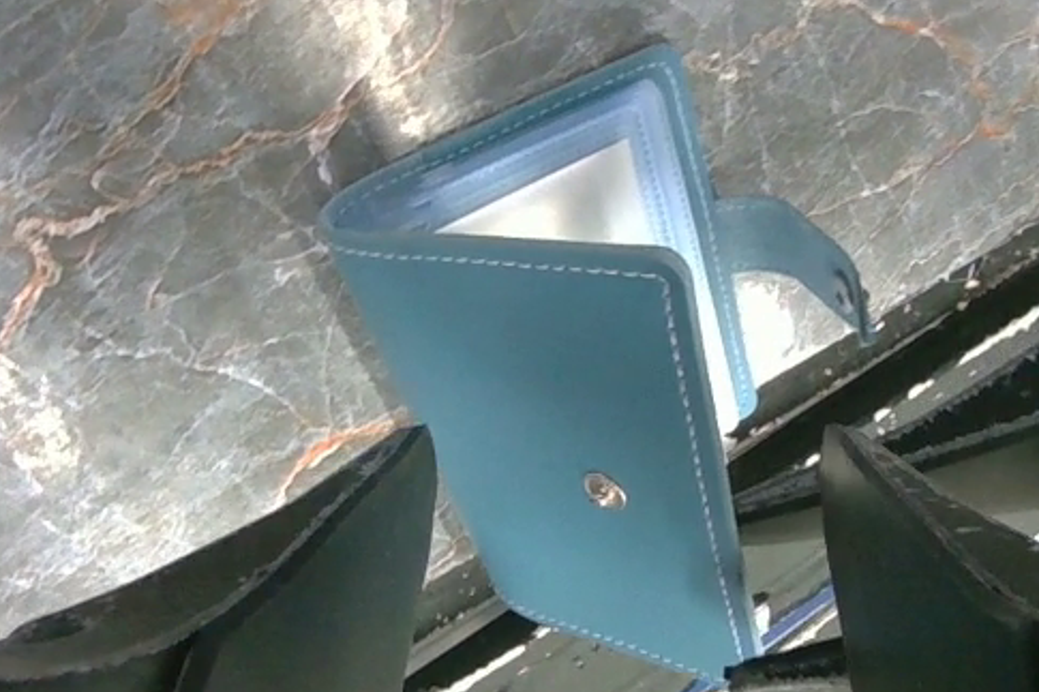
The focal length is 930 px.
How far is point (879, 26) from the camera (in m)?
0.228
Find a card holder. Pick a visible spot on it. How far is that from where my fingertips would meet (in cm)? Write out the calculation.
Where the fingertips would meet: pixel (625, 448), depth ≈ 14.9 cm
Card holder: pixel (493, 318), depth ≈ 14.6 cm
Ahead = object depth − fingertip depth = 14.6 − 14.9 = -0.3 cm
Right of the fingertips ≈ -2.1 cm
Down from the fingertips ≈ -2.1 cm
Total distance = √(ahead² + right² + down²) = √((-0.3)² + (-2.1)² + (-2.1)²) = 3.0 cm
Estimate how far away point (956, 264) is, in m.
0.283
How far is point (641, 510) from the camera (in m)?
0.154
